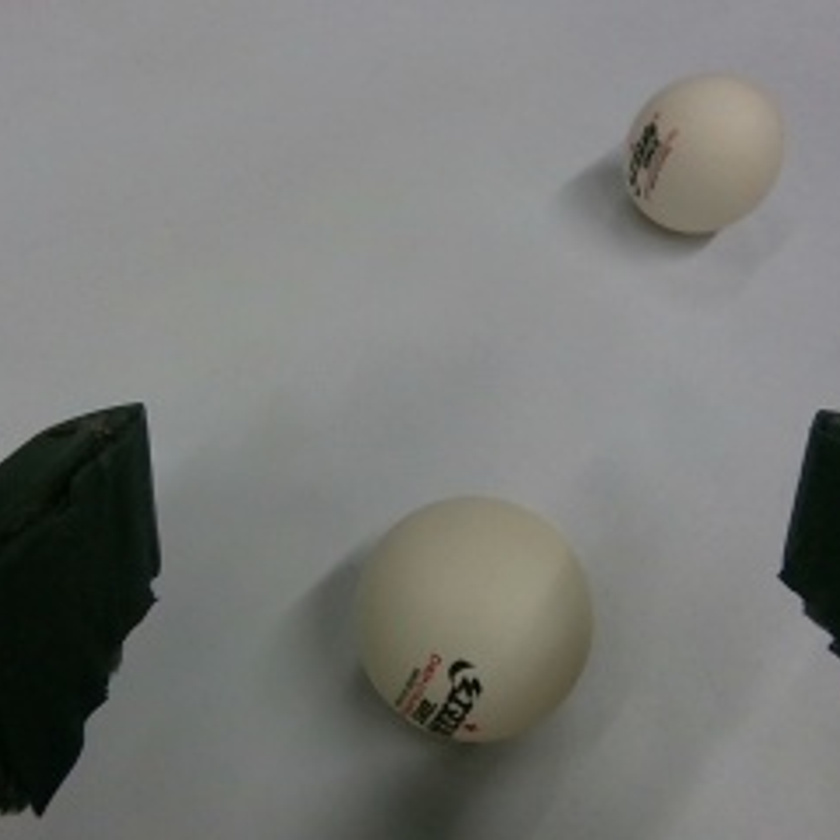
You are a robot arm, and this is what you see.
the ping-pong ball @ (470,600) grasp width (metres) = 0.036
